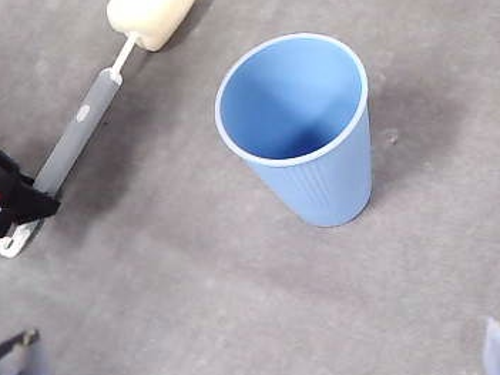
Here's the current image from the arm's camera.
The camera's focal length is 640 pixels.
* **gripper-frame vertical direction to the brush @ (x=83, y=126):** down
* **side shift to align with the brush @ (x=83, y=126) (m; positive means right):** -0.147
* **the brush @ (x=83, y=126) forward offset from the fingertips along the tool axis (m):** 0.383
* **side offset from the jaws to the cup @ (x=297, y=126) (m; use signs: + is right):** 0.017
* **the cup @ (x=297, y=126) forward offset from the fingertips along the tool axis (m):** 0.291
